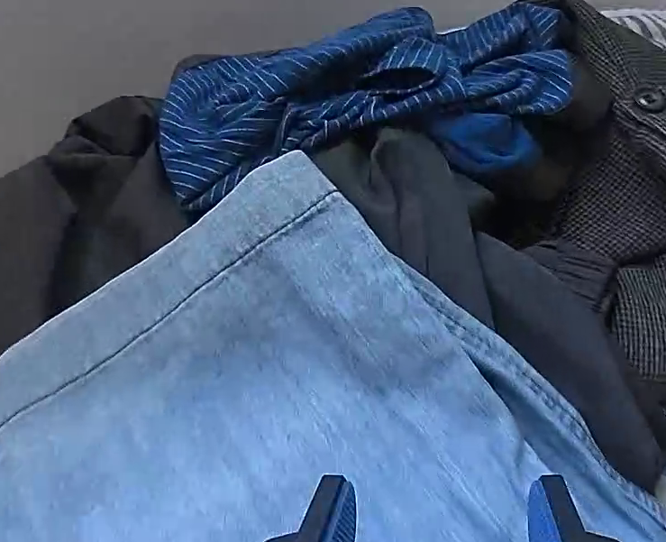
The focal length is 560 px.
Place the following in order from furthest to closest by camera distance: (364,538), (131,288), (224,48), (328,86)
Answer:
(224,48), (328,86), (131,288), (364,538)

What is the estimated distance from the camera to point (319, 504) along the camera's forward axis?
9.3cm

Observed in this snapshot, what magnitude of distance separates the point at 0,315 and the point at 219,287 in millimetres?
92

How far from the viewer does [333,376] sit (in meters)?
0.156

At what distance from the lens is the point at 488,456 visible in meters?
0.140

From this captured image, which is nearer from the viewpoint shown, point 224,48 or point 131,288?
point 131,288

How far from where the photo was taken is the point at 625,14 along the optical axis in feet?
1.616

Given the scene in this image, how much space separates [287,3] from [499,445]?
335mm

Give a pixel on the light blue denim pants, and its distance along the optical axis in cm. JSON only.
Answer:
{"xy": [222, 445], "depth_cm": 14.7}

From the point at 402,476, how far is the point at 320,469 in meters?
0.022

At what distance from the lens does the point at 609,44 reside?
250mm

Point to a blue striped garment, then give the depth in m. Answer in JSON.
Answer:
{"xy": [348, 93], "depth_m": 0.225}

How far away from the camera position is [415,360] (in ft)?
0.507

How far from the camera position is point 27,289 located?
19.4 centimetres

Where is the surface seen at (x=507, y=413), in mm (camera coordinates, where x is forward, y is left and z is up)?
(146, -48, -39)

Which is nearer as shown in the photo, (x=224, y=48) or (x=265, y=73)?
(x=265, y=73)

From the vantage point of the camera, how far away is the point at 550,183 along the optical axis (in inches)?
8.90

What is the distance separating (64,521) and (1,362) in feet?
0.210

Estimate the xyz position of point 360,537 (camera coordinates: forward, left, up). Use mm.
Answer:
(129, -5, -66)
